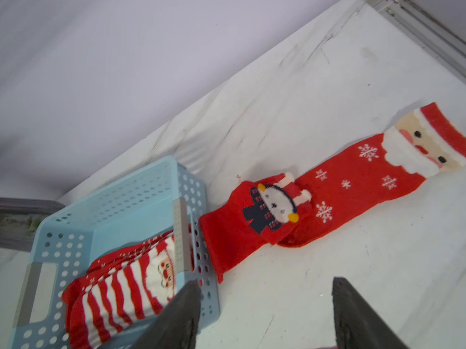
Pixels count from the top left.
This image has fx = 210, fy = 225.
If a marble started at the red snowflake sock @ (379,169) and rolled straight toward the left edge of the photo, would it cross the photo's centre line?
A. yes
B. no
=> A. yes
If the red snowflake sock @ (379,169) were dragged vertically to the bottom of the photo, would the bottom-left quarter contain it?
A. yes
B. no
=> B. no
